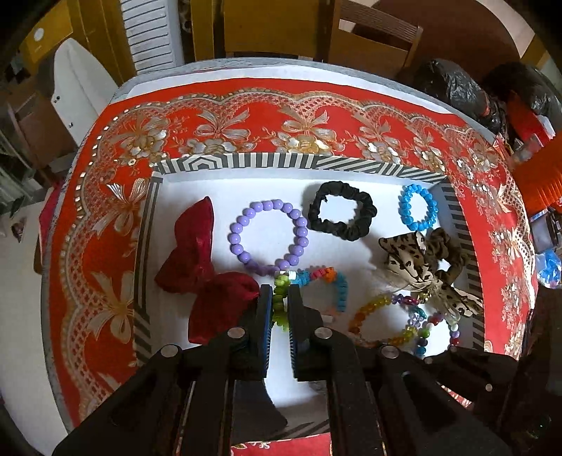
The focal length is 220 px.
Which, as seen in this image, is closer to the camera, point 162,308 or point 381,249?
point 162,308

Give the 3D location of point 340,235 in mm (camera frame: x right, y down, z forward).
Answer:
(53, 0, 190)

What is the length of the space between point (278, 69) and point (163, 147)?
24.6 centimetres

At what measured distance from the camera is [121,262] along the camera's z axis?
0.532ft

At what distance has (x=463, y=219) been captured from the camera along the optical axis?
18.8 cm

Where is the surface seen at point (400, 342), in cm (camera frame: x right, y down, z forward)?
(11.2, 10.1, 16.2)

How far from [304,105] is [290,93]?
3.5 centimetres

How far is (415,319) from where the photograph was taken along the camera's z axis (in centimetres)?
17.4

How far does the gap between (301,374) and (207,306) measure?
0.08 m

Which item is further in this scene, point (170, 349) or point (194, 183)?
point (194, 183)

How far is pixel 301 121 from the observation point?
249 millimetres

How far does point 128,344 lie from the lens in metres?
0.14

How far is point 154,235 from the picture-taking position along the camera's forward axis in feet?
0.53

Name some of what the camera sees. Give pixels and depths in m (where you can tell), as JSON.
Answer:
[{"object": "striped-rim white tray", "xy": [246, 162], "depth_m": 0.182}, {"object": "blue bracelet", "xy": [418, 207]}, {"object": "red bow", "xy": [202, 274], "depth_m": 0.144}, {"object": "multicolour spiky bracelet", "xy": [337, 284]}, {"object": "black scrunchie", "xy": [342, 210], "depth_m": 0.205}, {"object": "leopard-print bow scrunchie", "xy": [425, 270], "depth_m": 0.164}]

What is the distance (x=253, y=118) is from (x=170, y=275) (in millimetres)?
207

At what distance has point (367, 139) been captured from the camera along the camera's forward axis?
255 millimetres

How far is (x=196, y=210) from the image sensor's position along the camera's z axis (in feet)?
0.54

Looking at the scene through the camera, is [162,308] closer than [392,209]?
Yes
